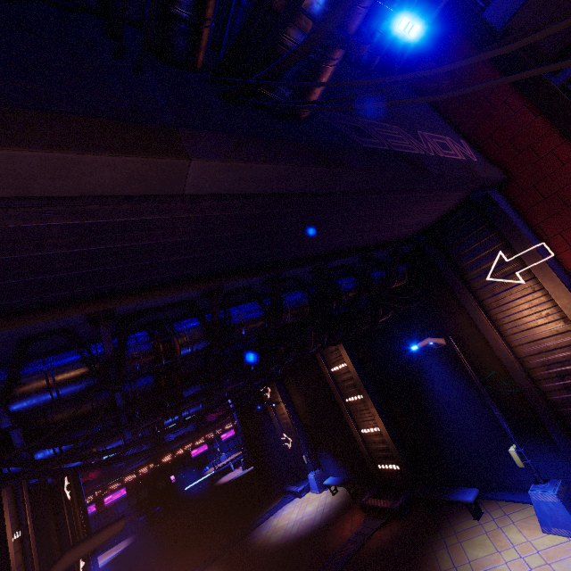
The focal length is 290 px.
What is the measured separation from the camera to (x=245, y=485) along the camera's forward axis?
26.5 meters

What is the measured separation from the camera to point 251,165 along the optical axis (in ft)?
11.2

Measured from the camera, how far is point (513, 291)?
8.48 meters

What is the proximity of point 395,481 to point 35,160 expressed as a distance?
17.0m

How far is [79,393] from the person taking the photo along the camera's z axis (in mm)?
5109

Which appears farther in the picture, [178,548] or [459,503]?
[178,548]

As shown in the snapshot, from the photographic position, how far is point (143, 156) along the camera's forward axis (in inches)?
107

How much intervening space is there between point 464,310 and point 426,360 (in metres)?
2.78

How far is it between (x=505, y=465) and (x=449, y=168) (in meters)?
10.6

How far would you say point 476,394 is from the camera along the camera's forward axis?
10453 millimetres

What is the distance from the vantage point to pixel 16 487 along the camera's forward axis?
29.0ft

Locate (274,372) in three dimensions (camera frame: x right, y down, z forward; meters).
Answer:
(-0.29, 2.24, 7.36)

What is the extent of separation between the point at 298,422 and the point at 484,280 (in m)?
16.0

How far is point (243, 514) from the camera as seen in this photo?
793 inches

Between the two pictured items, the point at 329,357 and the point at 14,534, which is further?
the point at 329,357

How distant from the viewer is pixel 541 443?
9.16 metres

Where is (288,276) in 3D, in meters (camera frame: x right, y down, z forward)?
(0.08, -0.24, 7.20)

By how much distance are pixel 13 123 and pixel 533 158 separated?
1112 centimetres

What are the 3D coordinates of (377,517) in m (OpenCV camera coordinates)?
(3.95, 9.91, 12.23)

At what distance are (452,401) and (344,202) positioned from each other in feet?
32.9

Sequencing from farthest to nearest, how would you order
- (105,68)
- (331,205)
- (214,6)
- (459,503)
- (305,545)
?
(305,545), (459,503), (331,205), (214,6), (105,68)

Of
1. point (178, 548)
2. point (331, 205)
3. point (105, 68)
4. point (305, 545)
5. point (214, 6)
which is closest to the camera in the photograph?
point (105, 68)

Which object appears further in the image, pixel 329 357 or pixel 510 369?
pixel 329 357
